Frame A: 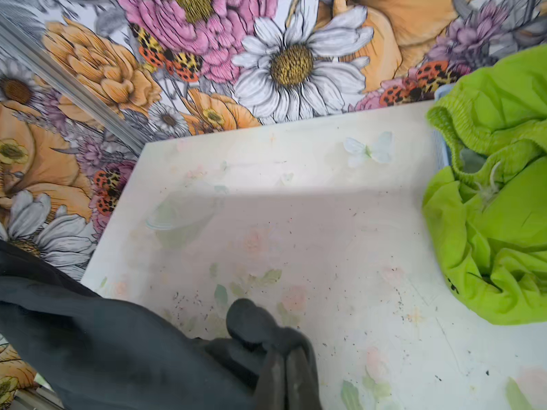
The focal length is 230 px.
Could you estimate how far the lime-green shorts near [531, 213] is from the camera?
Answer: About 0.309 m
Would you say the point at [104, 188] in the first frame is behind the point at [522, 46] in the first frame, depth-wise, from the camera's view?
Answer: Yes
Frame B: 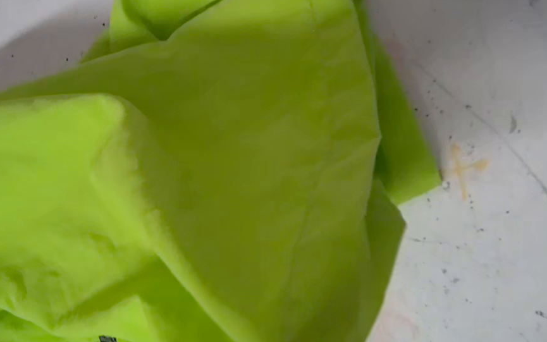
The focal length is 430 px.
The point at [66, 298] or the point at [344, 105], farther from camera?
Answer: The point at [66, 298]
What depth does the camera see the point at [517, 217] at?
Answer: About 0.201 m
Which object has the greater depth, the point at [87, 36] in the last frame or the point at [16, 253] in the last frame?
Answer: The point at [87, 36] in the last frame
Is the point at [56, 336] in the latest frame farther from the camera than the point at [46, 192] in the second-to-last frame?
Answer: No
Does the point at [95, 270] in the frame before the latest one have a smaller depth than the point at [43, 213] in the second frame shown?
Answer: No
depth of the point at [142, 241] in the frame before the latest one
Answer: About 0.642 m
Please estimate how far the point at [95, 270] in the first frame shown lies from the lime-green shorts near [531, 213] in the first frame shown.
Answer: About 0.952 m
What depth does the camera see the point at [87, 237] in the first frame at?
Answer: About 0.745 m
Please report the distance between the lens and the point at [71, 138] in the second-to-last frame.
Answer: About 0.716 m
